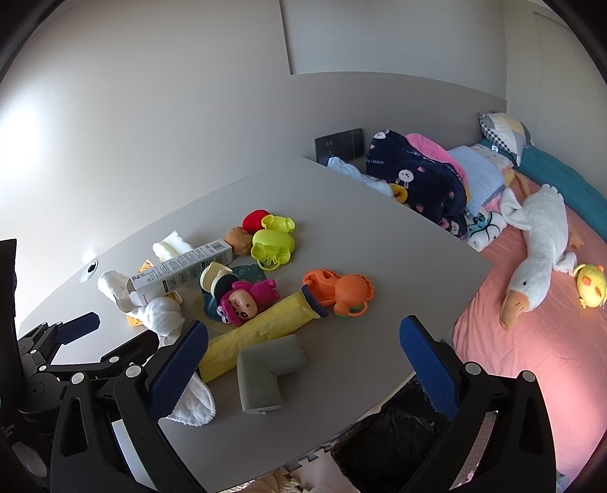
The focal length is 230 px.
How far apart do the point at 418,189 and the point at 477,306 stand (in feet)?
1.38

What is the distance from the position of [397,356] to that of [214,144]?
487mm

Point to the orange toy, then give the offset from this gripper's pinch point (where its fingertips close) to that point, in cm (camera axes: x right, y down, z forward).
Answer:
[339, 292], offset (3.5, 0.1, 10.0)

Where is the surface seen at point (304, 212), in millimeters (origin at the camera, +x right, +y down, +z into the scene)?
(2, -69, 378)

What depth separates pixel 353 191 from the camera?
40.8 cm

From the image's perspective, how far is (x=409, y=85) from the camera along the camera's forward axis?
59.6cm

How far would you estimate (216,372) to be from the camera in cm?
19.5

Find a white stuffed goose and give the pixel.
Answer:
(538, 250)

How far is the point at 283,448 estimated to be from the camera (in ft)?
0.48

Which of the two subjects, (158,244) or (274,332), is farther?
(158,244)

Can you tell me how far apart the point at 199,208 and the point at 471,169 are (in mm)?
922

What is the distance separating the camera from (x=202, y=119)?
0.38m

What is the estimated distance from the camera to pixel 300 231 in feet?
1.13

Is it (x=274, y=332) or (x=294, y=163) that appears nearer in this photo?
(x=274, y=332)

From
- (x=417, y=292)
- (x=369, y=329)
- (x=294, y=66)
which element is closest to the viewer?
(x=369, y=329)

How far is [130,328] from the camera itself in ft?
0.81

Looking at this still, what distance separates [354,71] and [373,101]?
0.12m

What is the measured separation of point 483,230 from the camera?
587 millimetres

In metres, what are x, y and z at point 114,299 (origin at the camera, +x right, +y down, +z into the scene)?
(-0.214, 0.050, 0.195)
